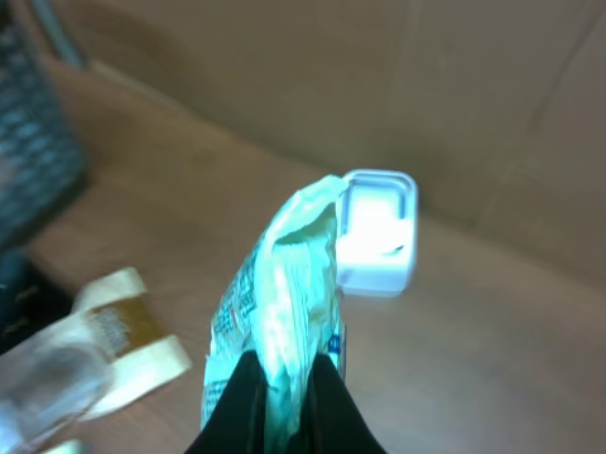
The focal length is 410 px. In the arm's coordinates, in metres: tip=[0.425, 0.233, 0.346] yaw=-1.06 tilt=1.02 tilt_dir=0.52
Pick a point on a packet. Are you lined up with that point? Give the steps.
Packet: pixel (277, 315)
Going straight down, the gripper lands at: (299, 375)
Error right in the picture ≈ -0.005 m
Error up in the picture ≈ 0.010 m
Picture right, in the arm's axes = (cos(yaw), sin(yaw)) = (cos(-1.06), sin(-1.06)) = (0.489, -0.872)
Picture up, in the arm's axes = (-sin(yaw), cos(yaw)) = (0.872, 0.489)
Move = error right * picture right + error up * picture up = -0.005 * (0.489, -0.872) + 0.010 * (0.872, 0.489) = (0.006, 0.009) m
Target = tip + move = (0.425, 0.233) + (0.006, 0.009) = (0.431, 0.242) m
Distance to move = sqrt(0.006^2 + 0.009^2) = 0.011 m
Lined up (within 0.02 m)? 0.011 < 0.02, so yes
